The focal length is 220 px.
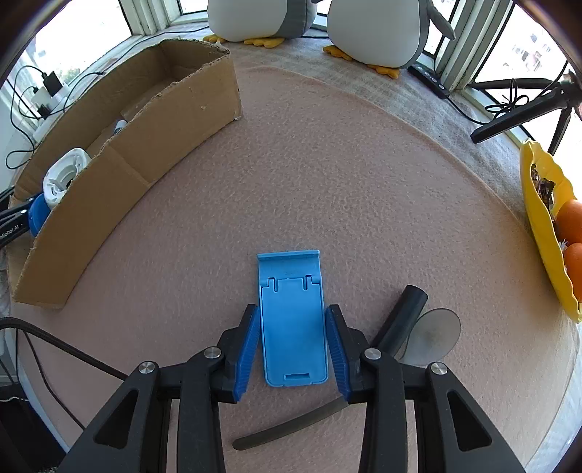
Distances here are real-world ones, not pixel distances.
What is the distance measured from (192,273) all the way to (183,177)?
0.075m

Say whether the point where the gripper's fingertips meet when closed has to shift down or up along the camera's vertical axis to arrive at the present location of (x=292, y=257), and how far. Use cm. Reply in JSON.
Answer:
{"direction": "up", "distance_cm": 3.4}

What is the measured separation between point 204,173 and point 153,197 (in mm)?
45

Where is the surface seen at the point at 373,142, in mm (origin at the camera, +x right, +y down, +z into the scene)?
(66, -90, 159)

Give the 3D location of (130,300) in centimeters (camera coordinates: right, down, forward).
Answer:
(-11.4, 3.4, 12.5)

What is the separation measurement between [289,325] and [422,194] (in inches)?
5.31

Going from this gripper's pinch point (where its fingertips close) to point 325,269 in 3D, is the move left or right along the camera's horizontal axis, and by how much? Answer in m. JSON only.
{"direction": "right", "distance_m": 0.019}

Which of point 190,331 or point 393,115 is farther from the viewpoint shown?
point 393,115

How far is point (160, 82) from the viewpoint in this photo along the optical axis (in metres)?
0.183

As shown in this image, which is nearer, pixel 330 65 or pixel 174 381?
pixel 174 381

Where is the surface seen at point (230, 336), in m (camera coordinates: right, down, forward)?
(-0.026, 0.035, 0.088)

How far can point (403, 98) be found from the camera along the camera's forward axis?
0.601 feet

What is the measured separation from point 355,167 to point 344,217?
4.3 cm

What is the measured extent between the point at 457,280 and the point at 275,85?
0.237 meters

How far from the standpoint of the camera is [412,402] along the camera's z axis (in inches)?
4.27

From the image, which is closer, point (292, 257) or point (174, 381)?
point (174, 381)

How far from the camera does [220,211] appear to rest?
0.142 meters

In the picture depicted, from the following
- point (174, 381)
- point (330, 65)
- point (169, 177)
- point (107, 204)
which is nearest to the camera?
point (174, 381)

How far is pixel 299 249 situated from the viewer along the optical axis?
135 millimetres

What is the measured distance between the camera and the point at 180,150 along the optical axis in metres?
0.141

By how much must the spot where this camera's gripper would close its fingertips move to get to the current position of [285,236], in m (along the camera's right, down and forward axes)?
(-0.005, -0.047, 0.008)

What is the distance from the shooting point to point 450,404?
4.8 cm

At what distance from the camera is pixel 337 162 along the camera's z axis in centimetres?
15.3

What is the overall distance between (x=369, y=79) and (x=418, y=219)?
182mm

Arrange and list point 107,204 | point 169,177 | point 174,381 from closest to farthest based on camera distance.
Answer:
point 174,381, point 107,204, point 169,177

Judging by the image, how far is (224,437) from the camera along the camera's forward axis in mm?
103

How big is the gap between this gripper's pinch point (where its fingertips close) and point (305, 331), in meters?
0.016
